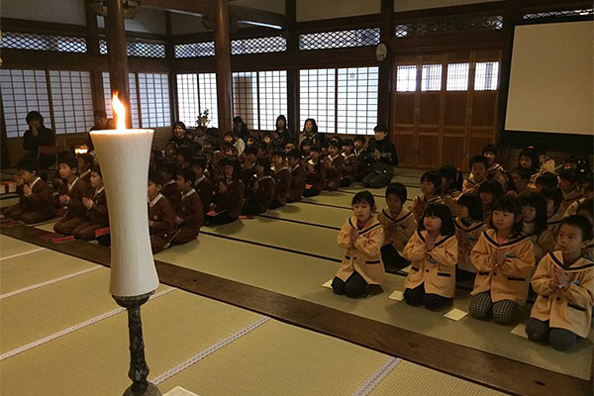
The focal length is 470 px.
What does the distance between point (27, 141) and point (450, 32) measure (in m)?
7.91

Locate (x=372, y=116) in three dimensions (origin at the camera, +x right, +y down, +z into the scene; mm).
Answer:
(1667, -1797, 10383)

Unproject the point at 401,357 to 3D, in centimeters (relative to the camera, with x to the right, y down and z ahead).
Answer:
(59, 90, 265)

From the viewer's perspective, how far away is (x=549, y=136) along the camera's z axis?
25.5ft

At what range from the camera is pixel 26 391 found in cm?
240

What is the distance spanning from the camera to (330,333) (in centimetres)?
294

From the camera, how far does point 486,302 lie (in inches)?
124

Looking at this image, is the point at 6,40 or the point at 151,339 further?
the point at 6,40

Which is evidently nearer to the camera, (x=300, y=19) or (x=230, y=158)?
(x=230, y=158)

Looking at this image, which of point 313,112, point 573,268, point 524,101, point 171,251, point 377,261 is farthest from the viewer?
point 313,112

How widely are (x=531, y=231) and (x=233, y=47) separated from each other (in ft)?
33.8

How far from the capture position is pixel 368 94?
10.3m

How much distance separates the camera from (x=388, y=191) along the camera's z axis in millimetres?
4051

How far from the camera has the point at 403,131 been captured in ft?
32.3

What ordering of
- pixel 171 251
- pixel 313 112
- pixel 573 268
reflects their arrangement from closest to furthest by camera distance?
pixel 573 268, pixel 171 251, pixel 313 112

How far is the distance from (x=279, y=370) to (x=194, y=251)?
2371mm

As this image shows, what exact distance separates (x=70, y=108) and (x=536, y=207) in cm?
1086

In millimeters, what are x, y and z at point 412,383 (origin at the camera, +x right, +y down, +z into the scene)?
(589, 947, 2408)

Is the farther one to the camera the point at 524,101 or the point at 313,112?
the point at 313,112

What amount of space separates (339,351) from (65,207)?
444 cm

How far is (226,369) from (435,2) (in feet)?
27.3

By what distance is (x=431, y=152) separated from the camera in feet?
31.4

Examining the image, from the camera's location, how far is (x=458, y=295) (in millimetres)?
3562
